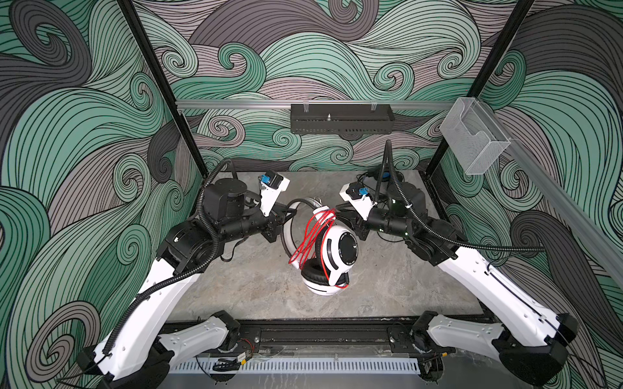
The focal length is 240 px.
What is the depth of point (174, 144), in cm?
101.6
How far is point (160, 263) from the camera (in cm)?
38.4
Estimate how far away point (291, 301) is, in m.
0.83
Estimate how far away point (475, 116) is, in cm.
90.3
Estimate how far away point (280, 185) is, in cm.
49.5
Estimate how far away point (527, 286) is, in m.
0.73
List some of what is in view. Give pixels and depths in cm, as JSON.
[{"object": "black perforated metal tray", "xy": [365, 119], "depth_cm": 99.1}, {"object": "black base rail", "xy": [259, 336], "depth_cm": 75.0}]
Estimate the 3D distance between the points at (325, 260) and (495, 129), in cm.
80.3
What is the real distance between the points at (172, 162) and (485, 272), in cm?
109.7
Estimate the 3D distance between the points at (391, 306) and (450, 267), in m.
0.46
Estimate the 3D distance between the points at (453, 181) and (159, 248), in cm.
117.6
